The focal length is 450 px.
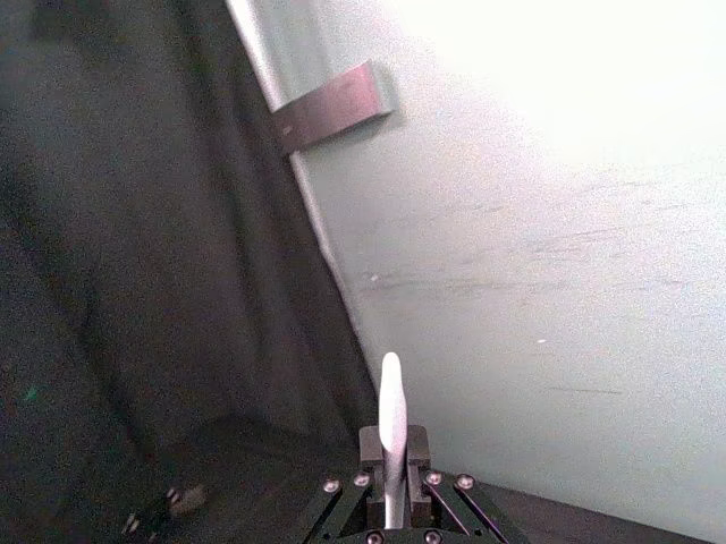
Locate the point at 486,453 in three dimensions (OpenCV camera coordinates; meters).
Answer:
(0.256, 0.375, 0.919)

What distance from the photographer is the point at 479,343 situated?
83.4cm

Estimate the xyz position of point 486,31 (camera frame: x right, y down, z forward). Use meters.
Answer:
(0.178, -0.347, 0.636)

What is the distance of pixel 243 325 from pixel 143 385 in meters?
0.218

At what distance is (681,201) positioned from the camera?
566 millimetres

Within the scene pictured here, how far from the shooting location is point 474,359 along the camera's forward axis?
0.854 meters

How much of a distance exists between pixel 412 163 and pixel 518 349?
37.8 cm

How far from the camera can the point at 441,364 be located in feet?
2.978

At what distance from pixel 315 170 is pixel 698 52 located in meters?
0.647

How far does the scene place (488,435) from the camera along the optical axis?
0.897 metres

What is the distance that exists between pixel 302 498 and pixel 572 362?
47.4cm

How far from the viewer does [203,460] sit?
2.585ft

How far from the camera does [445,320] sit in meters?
0.864

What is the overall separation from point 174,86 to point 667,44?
794mm

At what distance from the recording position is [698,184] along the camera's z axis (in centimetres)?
55.0

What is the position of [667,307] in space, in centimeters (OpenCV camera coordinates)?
(42.6, 4.9, 61.8)

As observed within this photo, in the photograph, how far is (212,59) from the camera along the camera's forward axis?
2.862 feet

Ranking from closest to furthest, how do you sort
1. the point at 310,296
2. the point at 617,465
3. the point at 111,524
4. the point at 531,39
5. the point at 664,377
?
the point at 531,39
the point at 664,377
the point at 111,524
the point at 617,465
the point at 310,296

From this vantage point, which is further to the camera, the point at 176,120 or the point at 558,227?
the point at 176,120

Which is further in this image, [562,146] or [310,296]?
[310,296]

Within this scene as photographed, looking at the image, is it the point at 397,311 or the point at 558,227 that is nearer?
the point at 558,227

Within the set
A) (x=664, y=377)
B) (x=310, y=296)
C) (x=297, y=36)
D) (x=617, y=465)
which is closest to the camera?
(x=664, y=377)

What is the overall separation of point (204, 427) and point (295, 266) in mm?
382
